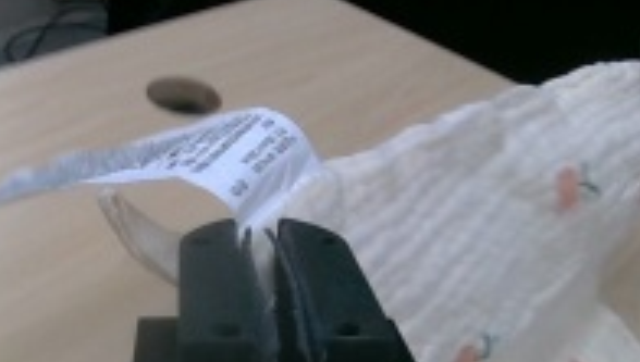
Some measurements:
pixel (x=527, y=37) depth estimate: 112 cm
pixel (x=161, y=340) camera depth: 9 cm
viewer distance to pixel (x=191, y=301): 8 cm
